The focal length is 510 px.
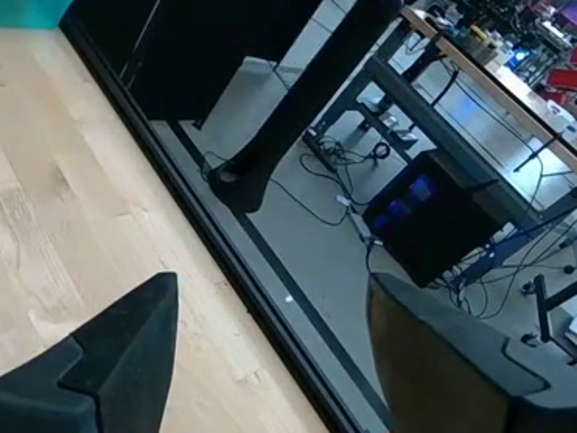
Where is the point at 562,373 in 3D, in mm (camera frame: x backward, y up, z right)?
(-70, -20, 35)

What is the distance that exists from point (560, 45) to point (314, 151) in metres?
1.328

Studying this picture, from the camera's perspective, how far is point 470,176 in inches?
91.76

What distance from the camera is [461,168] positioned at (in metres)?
2.366

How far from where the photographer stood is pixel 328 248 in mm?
2249

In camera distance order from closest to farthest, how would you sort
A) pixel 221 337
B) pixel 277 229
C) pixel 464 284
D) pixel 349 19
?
pixel 221 337 → pixel 349 19 → pixel 277 229 → pixel 464 284

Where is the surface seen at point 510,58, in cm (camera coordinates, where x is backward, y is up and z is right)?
(-264.4, 78.9, 109.4)

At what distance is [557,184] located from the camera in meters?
2.564

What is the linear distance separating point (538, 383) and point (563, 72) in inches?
120.56

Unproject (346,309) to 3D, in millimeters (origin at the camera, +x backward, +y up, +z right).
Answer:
(-2038, -363, 217)

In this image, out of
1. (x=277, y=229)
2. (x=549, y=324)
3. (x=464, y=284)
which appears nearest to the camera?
(x=277, y=229)

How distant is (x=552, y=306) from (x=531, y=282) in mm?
342

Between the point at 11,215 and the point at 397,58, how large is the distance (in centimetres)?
274.4

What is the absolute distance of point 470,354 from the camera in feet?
0.242

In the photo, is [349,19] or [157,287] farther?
[349,19]

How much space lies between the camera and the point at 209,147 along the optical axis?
2179 mm

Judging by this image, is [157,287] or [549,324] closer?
[157,287]

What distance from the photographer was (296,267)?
2028 mm

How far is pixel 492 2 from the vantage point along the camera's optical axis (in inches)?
105.57

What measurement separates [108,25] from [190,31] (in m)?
0.325

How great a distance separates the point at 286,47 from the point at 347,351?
1789 millimetres

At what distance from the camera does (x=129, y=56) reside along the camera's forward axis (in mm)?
1655
